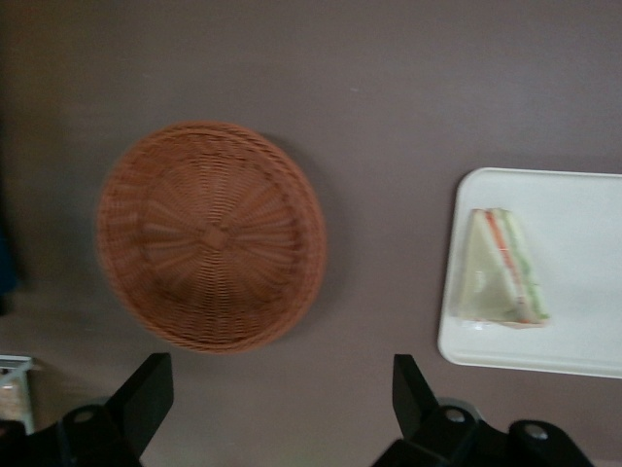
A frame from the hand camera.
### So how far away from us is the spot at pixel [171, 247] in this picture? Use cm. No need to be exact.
I'd estimate 52 centimeters.

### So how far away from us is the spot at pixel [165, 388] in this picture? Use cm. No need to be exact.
I'd estimate 14 centimeters.

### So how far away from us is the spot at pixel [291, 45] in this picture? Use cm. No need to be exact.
I'd estimate 46 centimeters.

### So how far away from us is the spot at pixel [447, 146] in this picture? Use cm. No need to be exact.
I'd estimate 47 centimeters.

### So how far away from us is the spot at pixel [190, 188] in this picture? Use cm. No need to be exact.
I'd estimate 50 centimeters.

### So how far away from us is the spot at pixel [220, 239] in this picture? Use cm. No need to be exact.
I'd estimate 50 centimeters.

